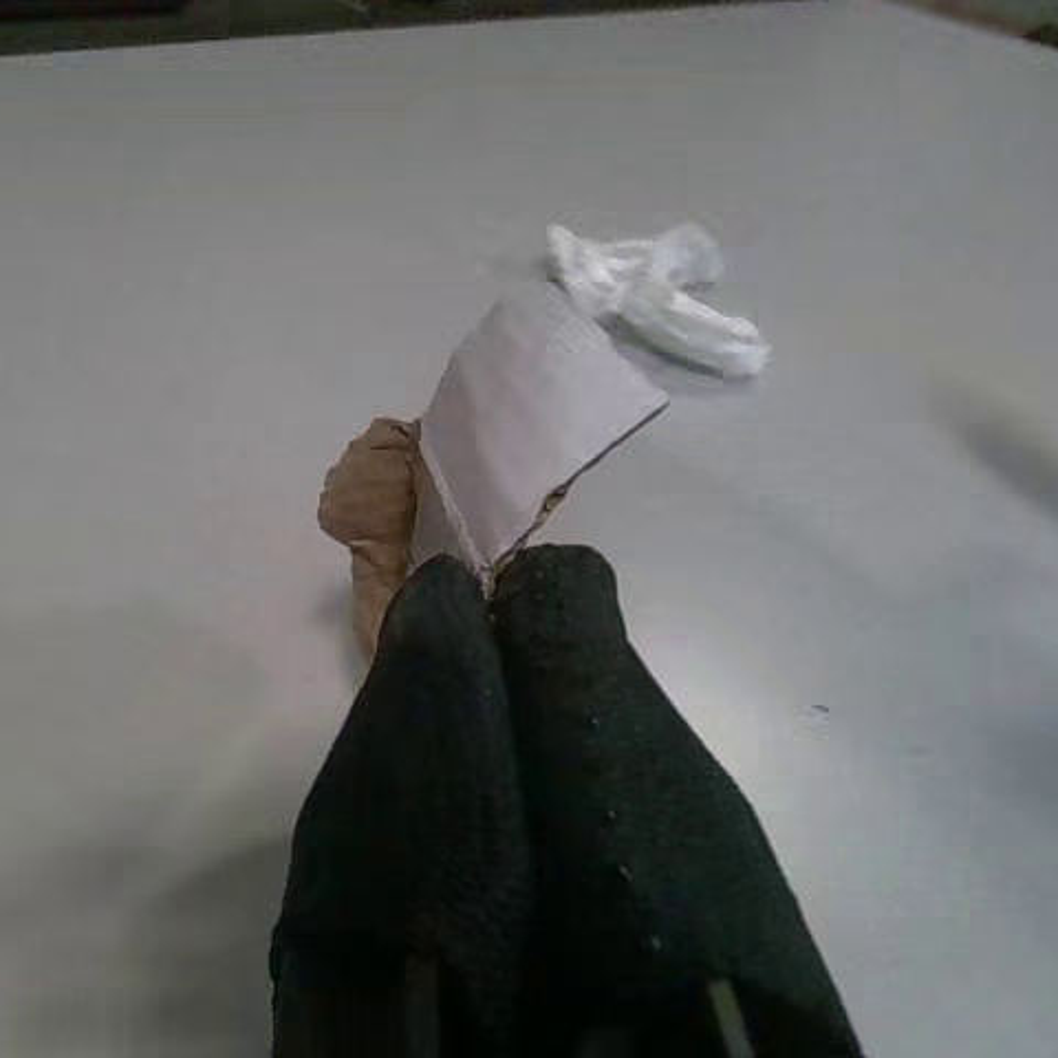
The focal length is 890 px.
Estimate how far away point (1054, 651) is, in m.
0.242
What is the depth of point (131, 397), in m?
0.283
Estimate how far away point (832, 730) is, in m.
0.213
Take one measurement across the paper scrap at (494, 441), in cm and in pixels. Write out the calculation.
True size ≈ 3.7 cm
Endpoints: (412, 526), (604, 331)
Apparent size = √((604 − 412)² + (526 − 331)²) = 274 px
